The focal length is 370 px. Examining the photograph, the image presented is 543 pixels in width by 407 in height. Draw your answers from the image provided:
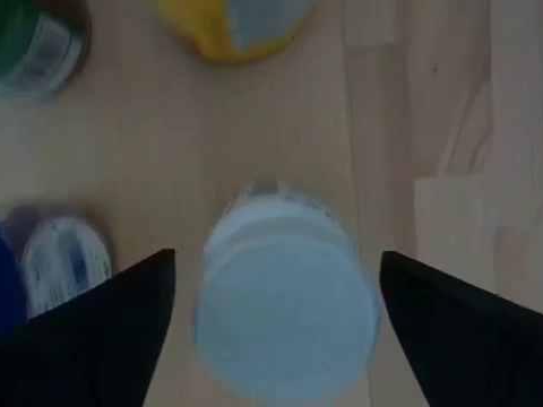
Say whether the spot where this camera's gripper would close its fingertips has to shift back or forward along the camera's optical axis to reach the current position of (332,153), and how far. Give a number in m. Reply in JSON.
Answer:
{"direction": "forward", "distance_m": 0.063}

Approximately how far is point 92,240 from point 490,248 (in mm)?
221

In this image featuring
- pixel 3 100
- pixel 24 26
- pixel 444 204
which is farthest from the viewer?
pixel 444 204

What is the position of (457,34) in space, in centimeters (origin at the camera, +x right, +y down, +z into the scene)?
(10.2, -9.3, 20.6)

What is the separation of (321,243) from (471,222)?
175 mm

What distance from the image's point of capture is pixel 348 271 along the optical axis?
0.277 feet

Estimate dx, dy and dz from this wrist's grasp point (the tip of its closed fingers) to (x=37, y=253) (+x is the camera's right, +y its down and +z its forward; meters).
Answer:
(-0.081, -0.003, 0.006)

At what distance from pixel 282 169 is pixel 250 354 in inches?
4.04

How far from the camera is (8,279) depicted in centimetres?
10.2

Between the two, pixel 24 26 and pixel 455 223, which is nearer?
pixel 24 26

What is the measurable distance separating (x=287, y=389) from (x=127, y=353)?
1.52 inches

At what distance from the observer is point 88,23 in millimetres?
159

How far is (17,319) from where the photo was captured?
101 millimetres

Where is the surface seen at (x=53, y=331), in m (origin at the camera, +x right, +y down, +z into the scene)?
(-0.036, 0.021, 0.058)

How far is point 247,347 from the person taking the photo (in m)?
0.085

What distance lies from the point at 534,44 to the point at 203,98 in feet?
0.604

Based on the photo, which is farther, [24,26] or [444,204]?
[444,204]

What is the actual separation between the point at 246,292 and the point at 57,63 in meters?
0.127

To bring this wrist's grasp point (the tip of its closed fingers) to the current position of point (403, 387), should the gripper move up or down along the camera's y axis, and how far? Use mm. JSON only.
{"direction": "down", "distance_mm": 99}

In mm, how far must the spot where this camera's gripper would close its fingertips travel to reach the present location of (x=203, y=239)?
77

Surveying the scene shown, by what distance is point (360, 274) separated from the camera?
0.085 meters

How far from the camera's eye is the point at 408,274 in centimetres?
9.3

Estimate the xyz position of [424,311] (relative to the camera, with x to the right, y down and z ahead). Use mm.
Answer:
(36, 26, 88)

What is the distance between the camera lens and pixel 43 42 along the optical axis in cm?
13.0

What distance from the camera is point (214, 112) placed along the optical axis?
0.168 meters

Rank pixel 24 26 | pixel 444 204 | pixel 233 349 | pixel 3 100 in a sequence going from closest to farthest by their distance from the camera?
1. pixel 233 349
2. pixel 24 26
3. pixel 3 100
4. pixel 444 204

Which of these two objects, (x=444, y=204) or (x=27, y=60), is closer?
(x=27, y=60)
